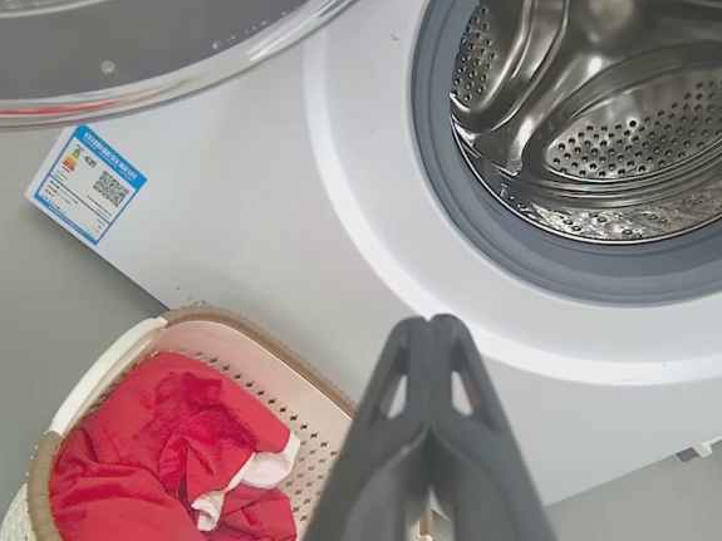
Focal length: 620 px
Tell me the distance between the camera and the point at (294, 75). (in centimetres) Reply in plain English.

Around 47.2 cm.

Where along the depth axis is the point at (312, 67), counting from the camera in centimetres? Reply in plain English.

Estimated at 47.4 cm.

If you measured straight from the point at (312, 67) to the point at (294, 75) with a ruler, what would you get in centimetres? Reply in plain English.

Just about 1.5 cm.

